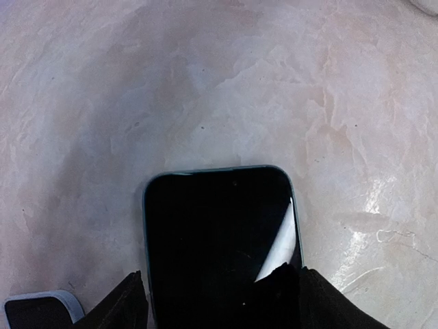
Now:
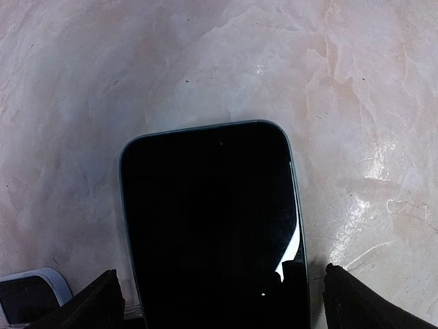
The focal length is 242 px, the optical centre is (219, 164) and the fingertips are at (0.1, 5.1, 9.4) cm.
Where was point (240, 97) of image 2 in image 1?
[249, 144]
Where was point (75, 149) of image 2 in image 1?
[96, 182]
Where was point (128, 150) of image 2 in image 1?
[150, 186]
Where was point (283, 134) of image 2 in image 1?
[287, 177]
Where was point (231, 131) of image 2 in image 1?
[243, 173]
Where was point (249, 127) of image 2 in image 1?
[259, 171]
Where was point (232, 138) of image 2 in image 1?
[244, 180]
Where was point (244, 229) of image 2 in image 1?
[253, 257]
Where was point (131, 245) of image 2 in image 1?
[150, 269]
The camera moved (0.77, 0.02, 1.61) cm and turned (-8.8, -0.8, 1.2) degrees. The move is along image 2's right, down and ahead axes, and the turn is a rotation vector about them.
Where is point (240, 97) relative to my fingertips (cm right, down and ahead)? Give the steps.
Match in image 1: (249, 144)
Lens distortion: small
Without the rotation = (249, 144) rotated by (8.8, 0.8, -1.2) degrees = (252, 105)
Shift in x = 252 - 240 = 12 px
Pixels from centre = 252 - 219 = 33 px
Depth = (focal length · move right - pixels from centre · move ahead) / shift = (242 · 0.77 - 33 · 1.61) / 12 = (186.34 - 53.13) / 12 = 133.21 / 12 = 11.1 cm
Right of the camera = (x - centre x) · depth / focal length = (240 - 219) · 11.1 / 242 = 1.0 cm
Down from the camera = (y - centre y) · depth / focal length = (97 - 164) · 11.1 / 242 = -3.1 cm
Offset = (right, down, depth) - fingertips = (1.0, -3.1, 11.1) - (0.1, 5.1, 9.4) = (0.9, -8.2, 1.7) cm
If I closed now, would that point be between the fingertips? no
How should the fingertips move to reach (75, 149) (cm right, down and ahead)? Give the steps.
Match in image 1: (96, 182)
Lens distortion: too large to triangulate
Estimated depth ≈ 11.6 cm
Right of the camera ≈ -7.9 cm
Down from the camera ≈ -0.9 cm
Offset = (right, down, depth) - fingertips = (-7.9, -0.9, 11.6) - (0.1, 5.1, 9.4) = (-8.0, -6.0, 2.2) cm
If I closed now, would that point be between the fingertips? no
